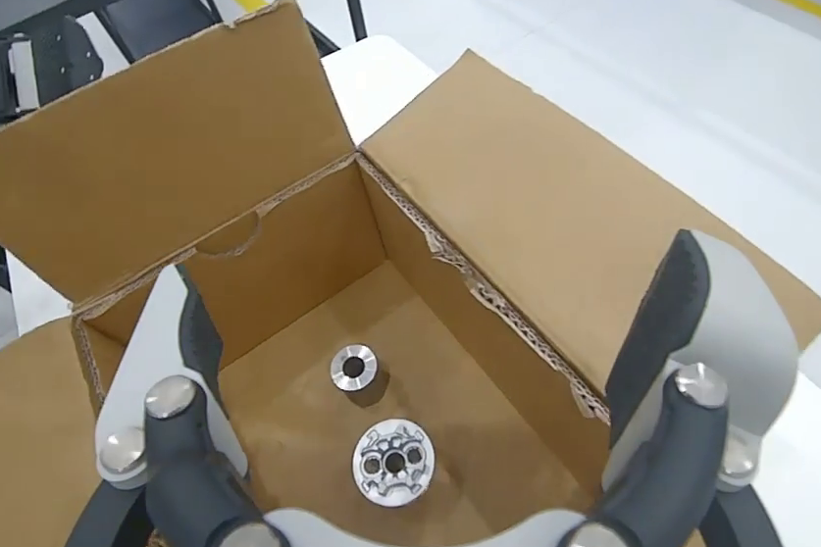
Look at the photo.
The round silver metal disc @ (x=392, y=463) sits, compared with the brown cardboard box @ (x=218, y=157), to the right in the photo.
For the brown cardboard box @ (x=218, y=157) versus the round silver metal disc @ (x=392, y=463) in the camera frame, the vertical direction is up.
